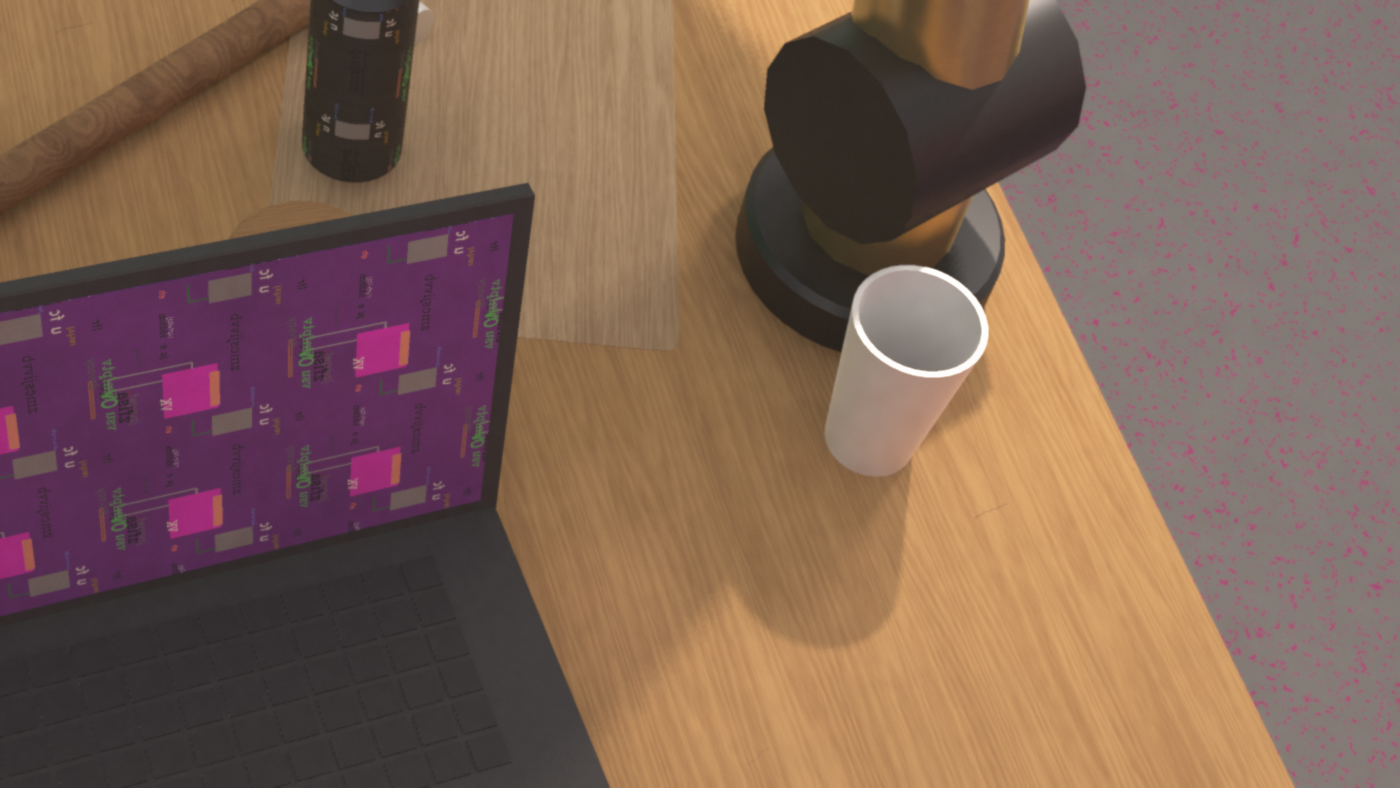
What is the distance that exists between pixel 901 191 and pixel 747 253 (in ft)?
0.450

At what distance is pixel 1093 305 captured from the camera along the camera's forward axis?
7.253 feet

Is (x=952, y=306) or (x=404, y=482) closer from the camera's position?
(x=404, y=482)

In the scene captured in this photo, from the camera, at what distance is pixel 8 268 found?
1116 millimetres

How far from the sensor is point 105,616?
3.286 ft

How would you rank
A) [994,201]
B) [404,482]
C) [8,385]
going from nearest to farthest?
[8,385], [404,482], [994,201]

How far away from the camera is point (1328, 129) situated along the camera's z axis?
242.1cm

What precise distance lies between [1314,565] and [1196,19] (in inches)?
27.72

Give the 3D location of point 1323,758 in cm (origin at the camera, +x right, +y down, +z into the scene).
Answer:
(54.2, 31.7, 195.4)

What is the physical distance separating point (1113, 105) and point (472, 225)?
1.574 metres

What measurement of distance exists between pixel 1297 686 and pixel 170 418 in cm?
132.3

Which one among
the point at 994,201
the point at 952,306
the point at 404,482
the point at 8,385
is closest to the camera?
the point at 8,385

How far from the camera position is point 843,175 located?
1102 mm

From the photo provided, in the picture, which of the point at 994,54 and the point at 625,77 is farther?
the point at 625,77

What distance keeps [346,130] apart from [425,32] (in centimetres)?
12.5

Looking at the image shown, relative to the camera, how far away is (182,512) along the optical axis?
98.0 centimetres

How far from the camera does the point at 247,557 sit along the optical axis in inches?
40.33

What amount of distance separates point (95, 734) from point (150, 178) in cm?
32.6

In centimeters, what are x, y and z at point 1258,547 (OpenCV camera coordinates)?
(51.6, 14.2, 207.5)

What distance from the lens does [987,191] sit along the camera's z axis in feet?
4.166

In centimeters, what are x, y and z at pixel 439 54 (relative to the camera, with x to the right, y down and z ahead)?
(-14.5, -18.9, 125.2)

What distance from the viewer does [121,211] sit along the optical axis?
1149 mm

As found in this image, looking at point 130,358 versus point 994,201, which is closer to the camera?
point 130,358
